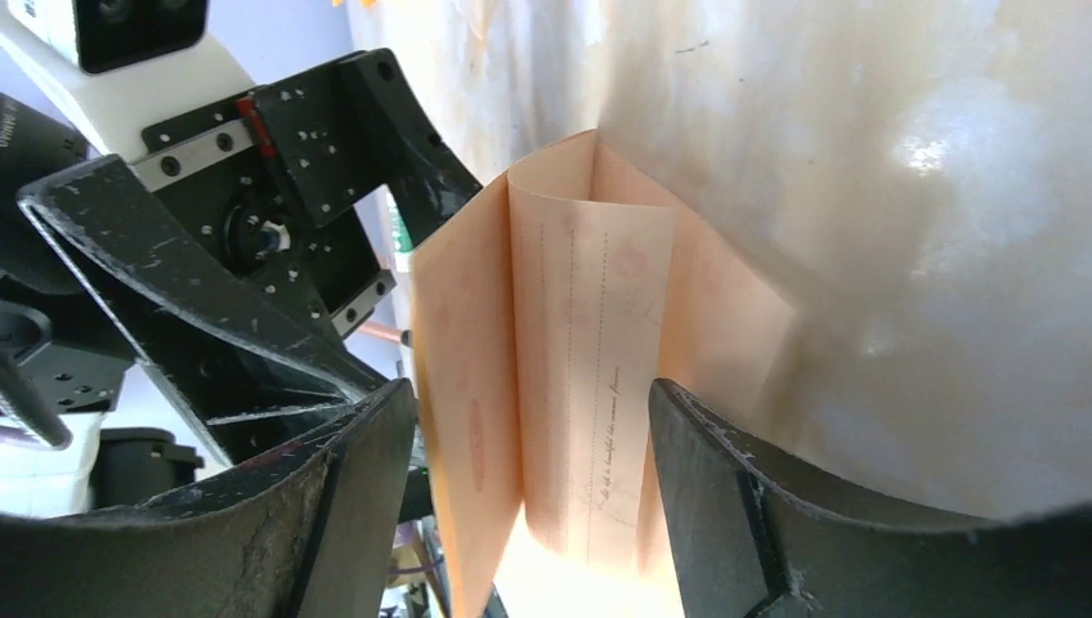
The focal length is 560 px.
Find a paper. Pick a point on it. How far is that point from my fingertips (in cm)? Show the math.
Where the fingertips would meet: at (531, 390), depth ≈ 14.9 cm
Paper: at (616, 301), depth ≈ 14.0 cm
Forward = object depth − fingertip depth = 14.0 − 14.9 = -0.9 cm
Right of the fingertips ≈ 2.1 cm
Down from the fingertips ≈ -2.3 cm
Distance = √(forward² + right² + down²) = √((-0.9)² + 2.1² + (-2.3)²) = 3.2 cm
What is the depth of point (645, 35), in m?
0.150
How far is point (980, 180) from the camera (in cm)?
8.2
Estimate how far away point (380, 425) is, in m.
0.115
